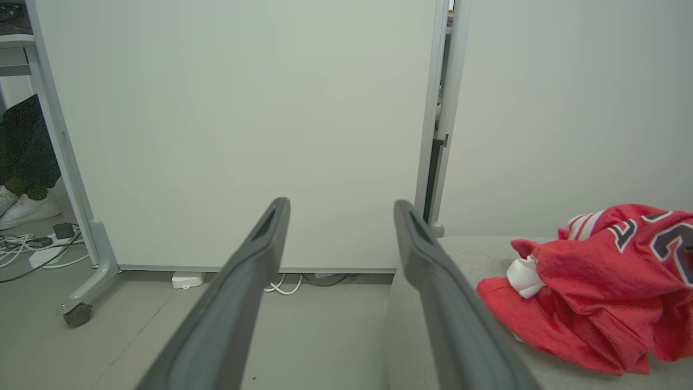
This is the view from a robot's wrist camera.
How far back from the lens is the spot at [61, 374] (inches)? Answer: 22.5 in
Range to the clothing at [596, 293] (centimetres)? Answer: 23.1 cm
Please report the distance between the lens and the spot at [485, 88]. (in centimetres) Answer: 63.4 cm
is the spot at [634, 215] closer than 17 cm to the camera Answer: no
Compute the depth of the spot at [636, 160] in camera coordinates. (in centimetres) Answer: 68.6 cm
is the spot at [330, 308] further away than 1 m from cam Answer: no
